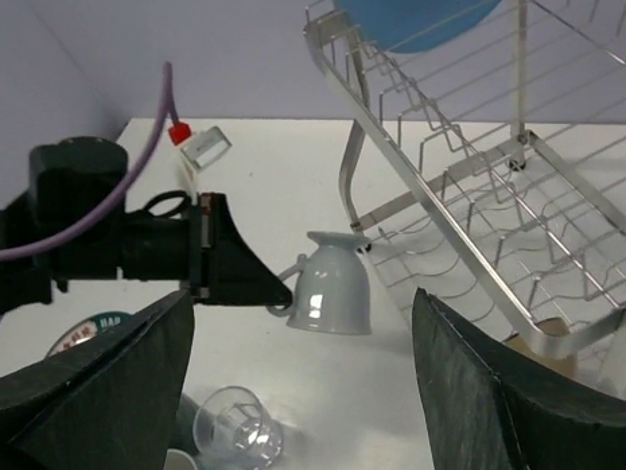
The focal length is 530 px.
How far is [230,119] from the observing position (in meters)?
1.040

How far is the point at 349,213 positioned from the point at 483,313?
0.211 meters

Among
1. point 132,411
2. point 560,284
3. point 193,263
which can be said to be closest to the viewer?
point 132,411

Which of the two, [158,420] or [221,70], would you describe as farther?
[221,70]

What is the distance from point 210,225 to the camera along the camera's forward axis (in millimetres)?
466

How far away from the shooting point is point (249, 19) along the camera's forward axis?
0.834 metres

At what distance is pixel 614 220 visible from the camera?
2.046 feet

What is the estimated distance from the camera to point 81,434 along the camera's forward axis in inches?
3.20

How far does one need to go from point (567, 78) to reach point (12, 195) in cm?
93.8

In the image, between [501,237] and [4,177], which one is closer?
[501,237]

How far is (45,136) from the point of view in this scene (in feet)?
3.302

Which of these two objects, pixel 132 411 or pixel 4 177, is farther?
pixel 4 177

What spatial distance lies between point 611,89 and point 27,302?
2.470 ft

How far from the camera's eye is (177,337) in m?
0.133

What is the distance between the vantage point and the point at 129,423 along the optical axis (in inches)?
3.97

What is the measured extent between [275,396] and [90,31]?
0.739 m

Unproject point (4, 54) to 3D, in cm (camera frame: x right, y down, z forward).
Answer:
(-53.6, -31.4, 92.0)

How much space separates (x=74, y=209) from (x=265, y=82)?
60.0 centimetres

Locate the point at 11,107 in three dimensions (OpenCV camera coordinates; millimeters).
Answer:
(-535, -227, 938)

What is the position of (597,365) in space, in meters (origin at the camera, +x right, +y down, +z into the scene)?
(0.302, 0.139, 0.554)

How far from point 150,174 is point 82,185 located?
0.646m

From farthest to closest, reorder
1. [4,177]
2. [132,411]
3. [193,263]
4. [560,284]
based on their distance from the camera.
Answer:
[4,177], [560,284], [193,263], [132,411]

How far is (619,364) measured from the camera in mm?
294
